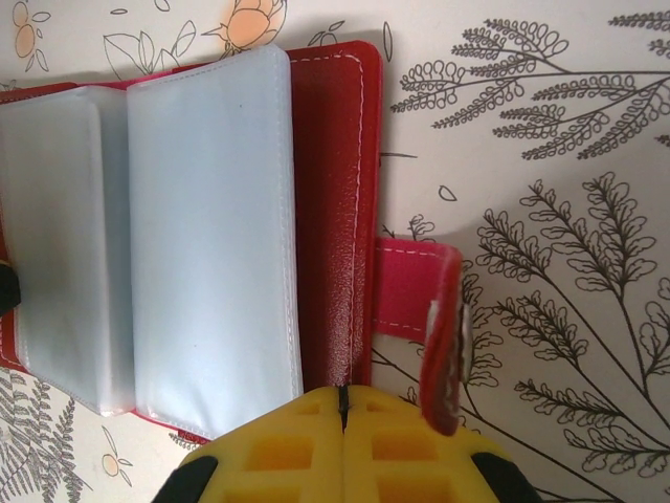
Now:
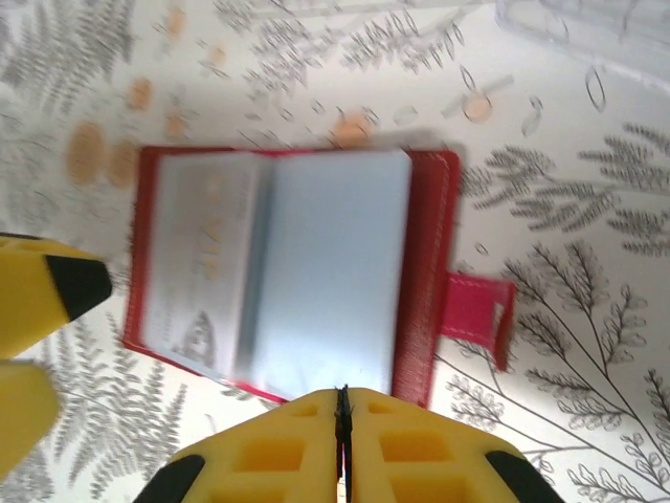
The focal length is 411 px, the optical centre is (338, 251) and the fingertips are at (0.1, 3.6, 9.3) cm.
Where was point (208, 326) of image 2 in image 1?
[72, 332]
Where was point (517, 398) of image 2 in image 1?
[502, 423]
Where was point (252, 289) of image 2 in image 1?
[122, 283]
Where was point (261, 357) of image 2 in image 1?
[146, 373]
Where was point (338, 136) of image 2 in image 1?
[232, 31]
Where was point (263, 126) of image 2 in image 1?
[134, 25]
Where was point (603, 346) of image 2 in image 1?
[642, 347]
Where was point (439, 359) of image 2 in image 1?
[385, 363]
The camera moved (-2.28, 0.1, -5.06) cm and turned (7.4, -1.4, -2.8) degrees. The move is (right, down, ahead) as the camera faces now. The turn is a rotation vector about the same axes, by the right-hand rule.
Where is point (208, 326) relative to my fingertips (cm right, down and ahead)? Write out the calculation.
In image 1: (72, 332)
Lens distortion: small
Corrected for the turn = (72, 332) rotated by (-7.4, 1.4, 2.8) degrees = (73, 374)
Disparity in x = 73 − 208 = -135 px
Pixels from centre = 73 − 338 = -265 px
Depth = (focal length × move right − pixels from centre × move ahead) / disparity = (411 × (-2.28) − (-265) × (-5.06)) / (-135) = (-937.08 − 1340.9) / (-135) = -2277.98 / (-135) = 16.9 cm
Right of the camera = (x − centre x) × depth / focal length = (208 − 338) × 16.9 / 411 = -5.3 cm
Down from the camera = (y − centre y) × depth / focal length = (326 − 251) × 16.9 / 411 = 3.1 cm
Offset = (right, down, depth) − fingertips = (-5.3, 3.1, 16.9) − (0.1, 3.6, 9.3) = (-5.4, -0.5, 7.6) cm
Between the fingers? no
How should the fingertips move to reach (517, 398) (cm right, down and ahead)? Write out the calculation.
In image 1: (502, 423)
Lens distortion: small
Corrected for the turn = (502, 423) rotated by (-7.4, 1.4, 2.8) degrees = (515, 501)
Disparity in y = 501 − 398 = 103 px
Pixels from centre = 501 − 251 = 250 px
Depth = (focal length × move down − pixels from centre × move ahead) / disparity = (411 × 0.1 − 250 × (-5.06)) / 103 = (41.1 − (-1265)) / 103 = 1306.1 / 103 = 12.7 cm
Right of the camera = (x − centre x) × depth / focal length = (517 − 338) × 12.7 / 411 = 5.5 cm
Down from the camera = (y − centre y) × depth / focal length = (398 − 251) × 12.7 / 411 = 4.5 cm
Offset = (right, down, depth) − fingertips = (5.5, 4.5, 12.7) − (0.1, 3.6, 9.3) = (5.4, 0.9, 3.4) cm
Between the fingers? no
